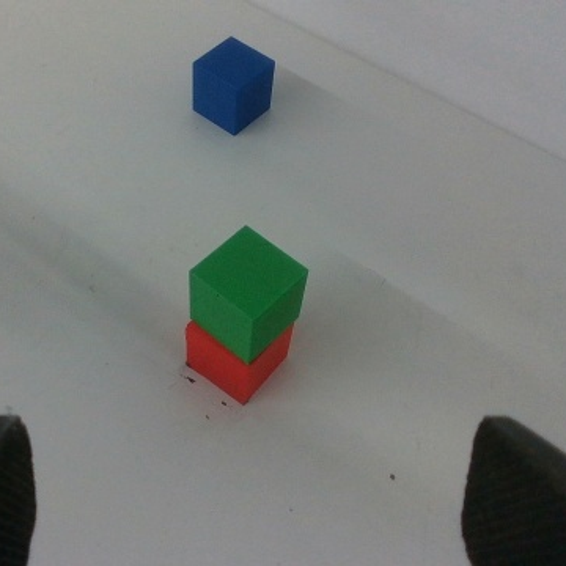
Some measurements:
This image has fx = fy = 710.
Estimate how much forward motion is left before the fingertips come level with the green cube located at column 247, row 280.
Options: 15.6 centimeters | 85.0 centimeters | 48.3 centimeters | 27.4 centimeters
Answer: 27.4 centimeters
Should the jaws be shifted right to match up with the green cube located at column 247, row 280?
Options: No | Yes
Answer: Yes
